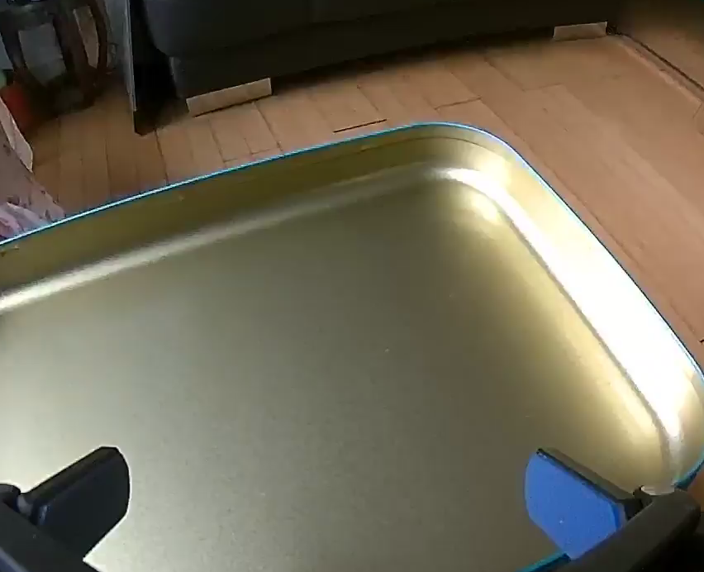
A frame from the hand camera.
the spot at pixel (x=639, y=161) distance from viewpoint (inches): 35.9
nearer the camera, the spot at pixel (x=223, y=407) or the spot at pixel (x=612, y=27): spot at pixel (x=223, y=407)
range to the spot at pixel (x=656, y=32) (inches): 48.5
